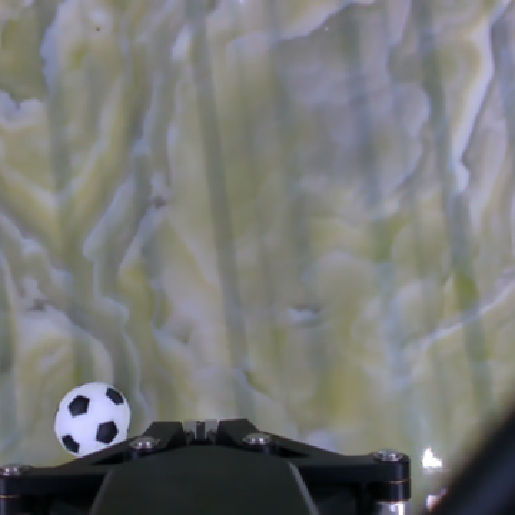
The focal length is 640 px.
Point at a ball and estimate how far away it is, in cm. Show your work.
Pixel: (93, 409)
Edges: (54, 429), (127, 405)
Size in the image = sqrt((127 - 54)**2 + (429 - 405)**2) = 77 px
Actual size ~ 3.5 cm
Distance from the camera = focal length * actual size / size in the image = 640 * 3.5 / 77 = 29.1 cm
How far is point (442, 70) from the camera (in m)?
0.345
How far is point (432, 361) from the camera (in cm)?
32.9
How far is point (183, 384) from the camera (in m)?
0.328
